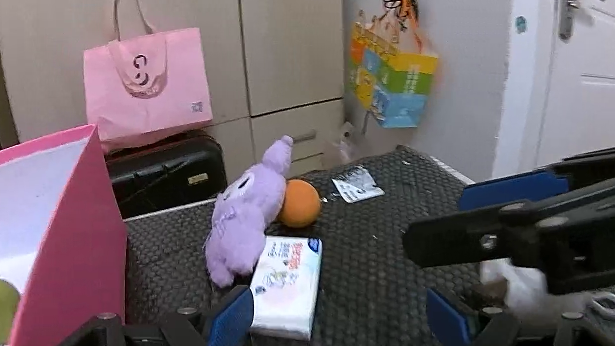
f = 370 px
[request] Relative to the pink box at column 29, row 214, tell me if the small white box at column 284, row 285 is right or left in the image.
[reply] Right
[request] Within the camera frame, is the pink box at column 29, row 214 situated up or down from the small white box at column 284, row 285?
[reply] Up
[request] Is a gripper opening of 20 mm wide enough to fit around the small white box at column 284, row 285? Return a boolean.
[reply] False
